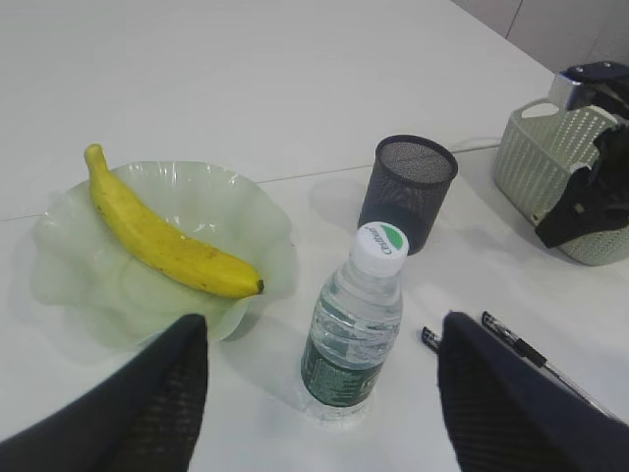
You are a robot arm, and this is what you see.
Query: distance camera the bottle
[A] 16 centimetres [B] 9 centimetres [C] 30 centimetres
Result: C
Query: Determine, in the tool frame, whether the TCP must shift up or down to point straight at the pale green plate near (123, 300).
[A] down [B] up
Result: A
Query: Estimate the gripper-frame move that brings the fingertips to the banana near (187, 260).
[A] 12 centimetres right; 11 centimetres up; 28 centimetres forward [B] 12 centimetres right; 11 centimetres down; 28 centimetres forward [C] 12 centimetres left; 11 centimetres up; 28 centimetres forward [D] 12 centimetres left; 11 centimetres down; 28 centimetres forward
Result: D
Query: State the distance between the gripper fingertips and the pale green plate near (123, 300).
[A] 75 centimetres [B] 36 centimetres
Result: B
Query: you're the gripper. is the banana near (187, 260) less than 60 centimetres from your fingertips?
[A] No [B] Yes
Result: B
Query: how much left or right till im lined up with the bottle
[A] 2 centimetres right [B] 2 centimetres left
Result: A
